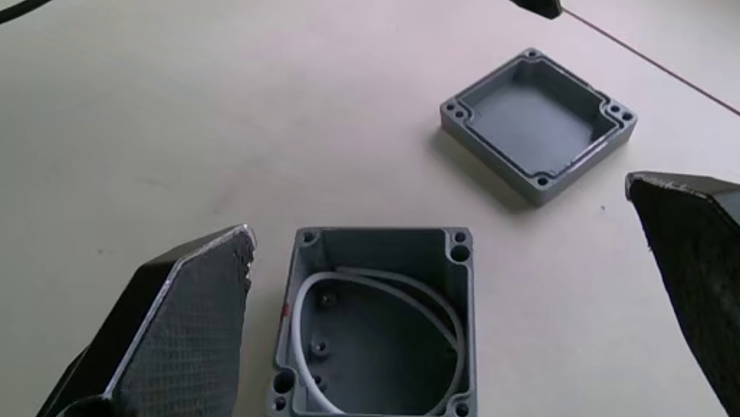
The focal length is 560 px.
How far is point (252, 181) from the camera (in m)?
0.294
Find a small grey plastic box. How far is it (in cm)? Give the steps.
Position in the image: (533, 120)
Opposite edges: (486, 76), (593, 166)
Apparent size = √((593 - 486)² + (166 - 76)²) = 140 px
True size ≈ 7.7 cm
Depth = focal length · true size / apparent size = 560 · 7.7 / 140 = 30.8 cm
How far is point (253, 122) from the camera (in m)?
0.321
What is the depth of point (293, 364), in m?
0.198
